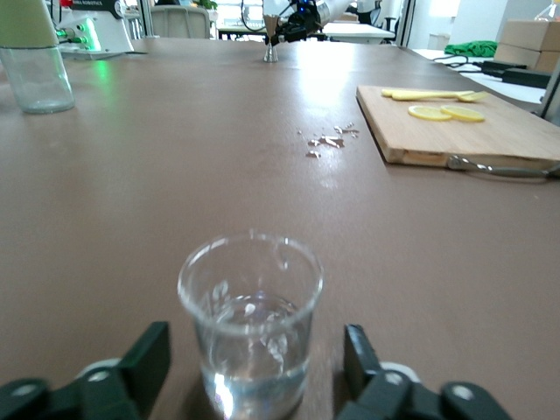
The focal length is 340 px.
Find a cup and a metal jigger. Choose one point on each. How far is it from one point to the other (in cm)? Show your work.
Cup: pixel (249, 288), depth ≈ 18.4 cm
Metal jigger: pixel (271, 19), depth ≈ 94.2 cm
Gap across the image ≈ 58.0 cm
Depth gap = 94.2 − 18.4 = 75.8 cm
Total distance = √(gap across the image² + depth gap²) = √(58.0² + 75.8²) = 95.4 cm
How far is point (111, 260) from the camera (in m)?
0.21
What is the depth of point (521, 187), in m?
0.31
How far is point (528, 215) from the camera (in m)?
0.27
